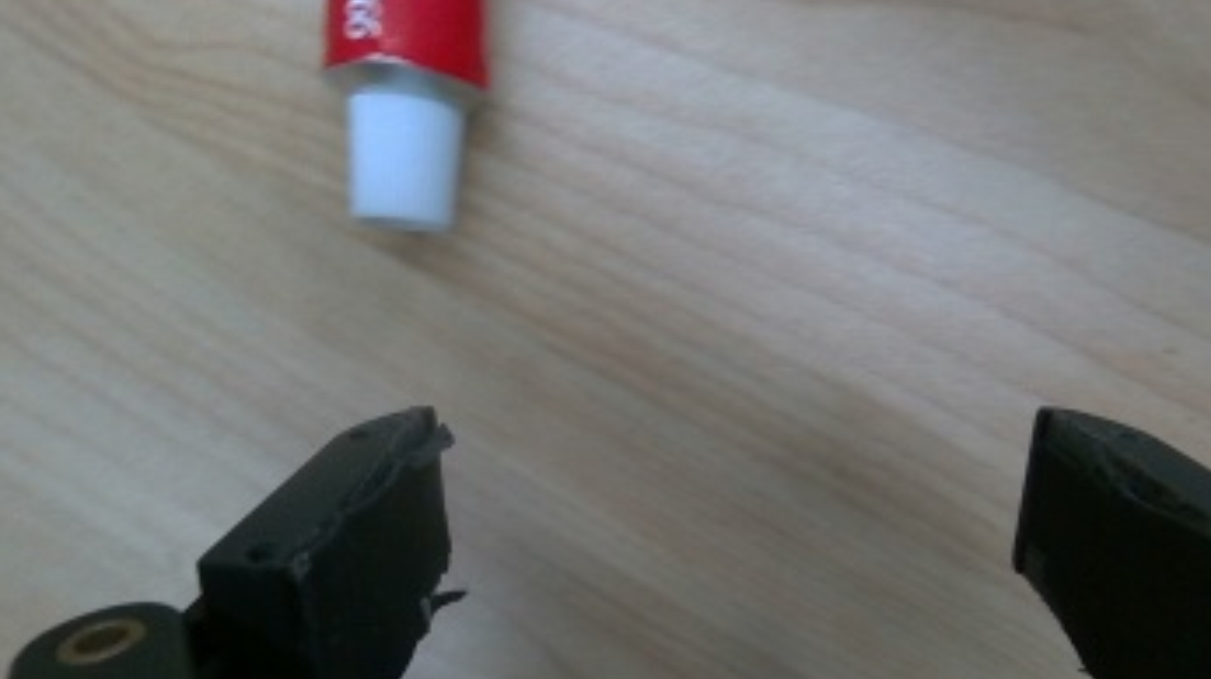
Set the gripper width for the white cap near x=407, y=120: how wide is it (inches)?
The width across the white cap near x=407, y=120 works out to 0.5 inches.
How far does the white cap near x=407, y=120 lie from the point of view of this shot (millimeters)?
Measured from the camera, the white cap near x=407, y=120 is 96 millimeters away.
